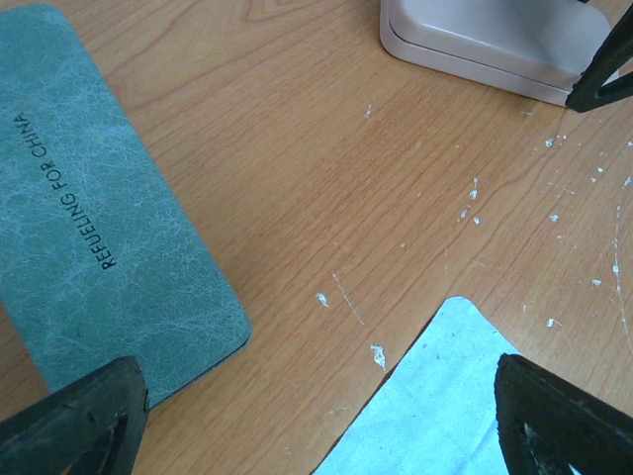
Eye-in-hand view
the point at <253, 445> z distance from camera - 0.161 meters
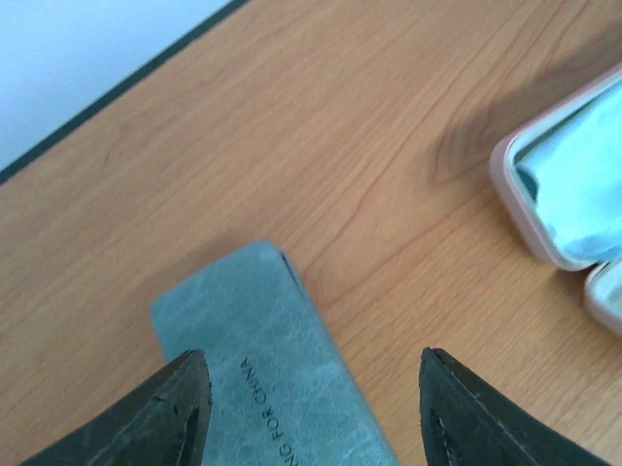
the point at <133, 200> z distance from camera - 0.234 meters
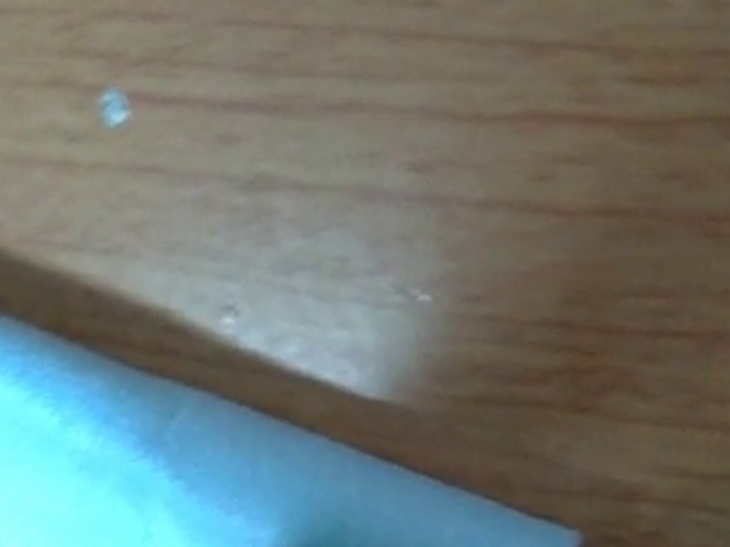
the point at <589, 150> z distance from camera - 0.077 meters
